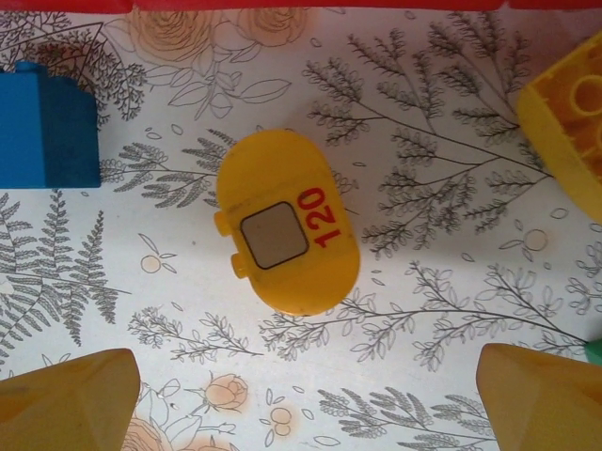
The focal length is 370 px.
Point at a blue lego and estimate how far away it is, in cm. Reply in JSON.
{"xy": [48, 127], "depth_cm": 12.5}
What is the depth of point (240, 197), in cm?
12.1
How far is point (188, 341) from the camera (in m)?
0.16
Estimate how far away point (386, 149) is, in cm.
14.7
